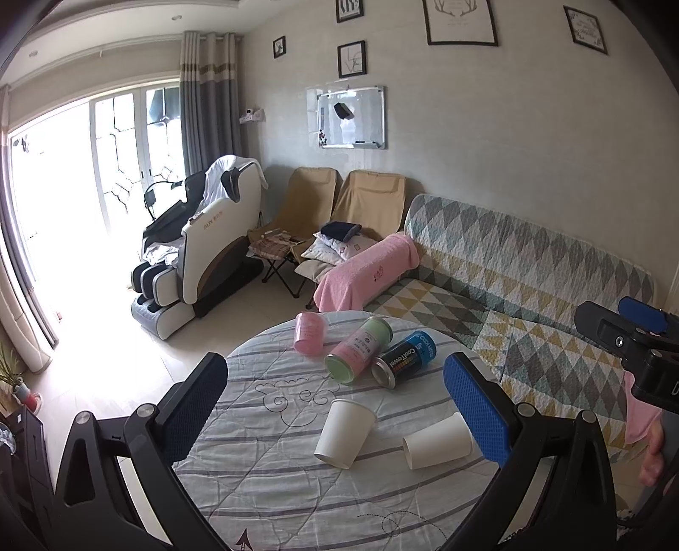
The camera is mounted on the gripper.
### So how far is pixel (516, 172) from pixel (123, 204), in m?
Approx. 3.046 meters.

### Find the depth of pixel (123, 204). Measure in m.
Approx. 1.816 meters.

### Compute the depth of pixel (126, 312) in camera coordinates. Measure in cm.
Approx. 172.6 centimeters.

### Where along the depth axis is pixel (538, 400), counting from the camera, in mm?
Approx. 622 millimeters.

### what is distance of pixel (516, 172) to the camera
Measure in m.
Approx. 1.019 meters.

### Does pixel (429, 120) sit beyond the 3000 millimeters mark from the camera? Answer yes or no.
No.

